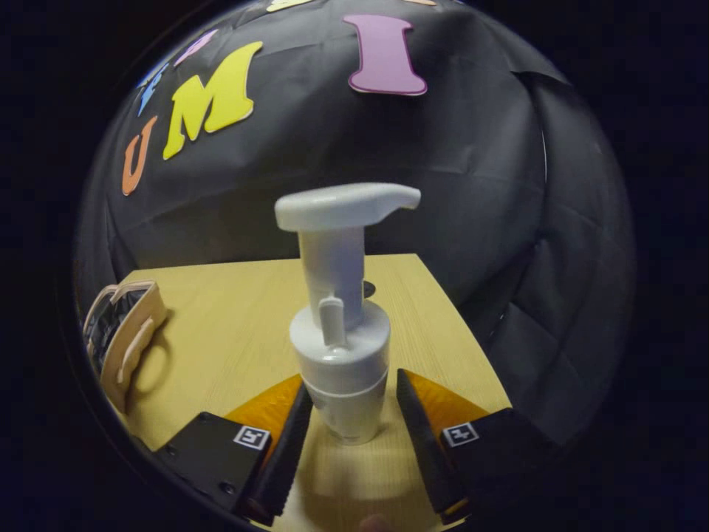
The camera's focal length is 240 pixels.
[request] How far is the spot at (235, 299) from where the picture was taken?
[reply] 15.8in
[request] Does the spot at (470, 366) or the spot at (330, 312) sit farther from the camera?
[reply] The spot at (470, 366)
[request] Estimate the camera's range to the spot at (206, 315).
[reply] 13.9in
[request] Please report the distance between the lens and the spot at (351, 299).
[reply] 3.5in
